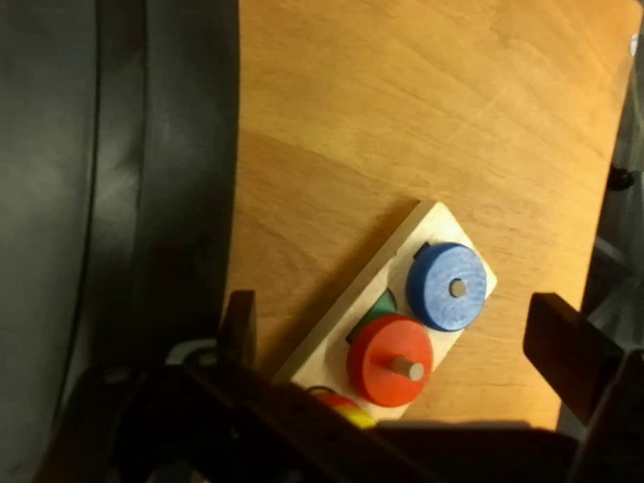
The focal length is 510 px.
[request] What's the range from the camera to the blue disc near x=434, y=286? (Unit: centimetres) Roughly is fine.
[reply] approx. 21 cm
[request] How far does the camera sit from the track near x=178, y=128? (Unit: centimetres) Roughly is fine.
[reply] approx. 13 cm
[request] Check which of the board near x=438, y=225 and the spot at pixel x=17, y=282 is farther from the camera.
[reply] the board near x=438, y=225
